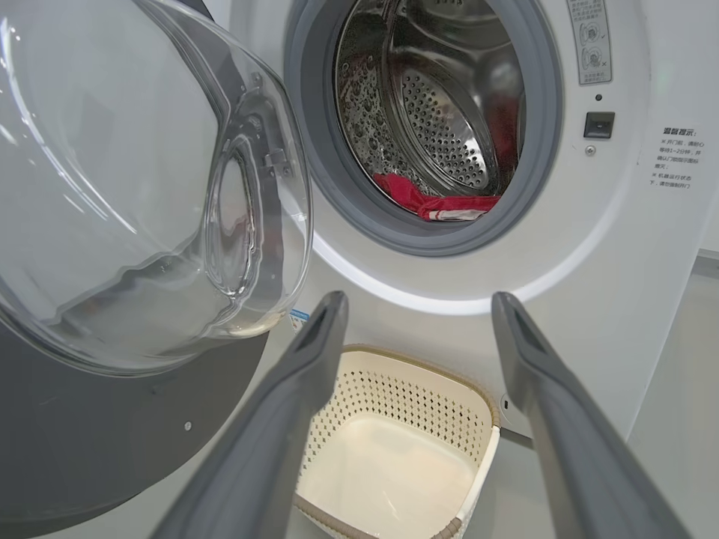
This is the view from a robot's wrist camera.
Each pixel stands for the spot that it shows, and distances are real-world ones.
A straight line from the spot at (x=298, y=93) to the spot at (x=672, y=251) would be 40.5 cm long.
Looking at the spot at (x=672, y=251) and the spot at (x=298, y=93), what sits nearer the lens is the spot at (x=672, y=251).
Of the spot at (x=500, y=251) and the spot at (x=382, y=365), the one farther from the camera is the spot at (x=382, y=365).
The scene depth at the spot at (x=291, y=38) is 40.1 cm.
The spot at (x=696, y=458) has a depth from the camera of 45.0 cm.
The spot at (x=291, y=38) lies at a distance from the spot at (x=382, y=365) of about 42.7 cm.
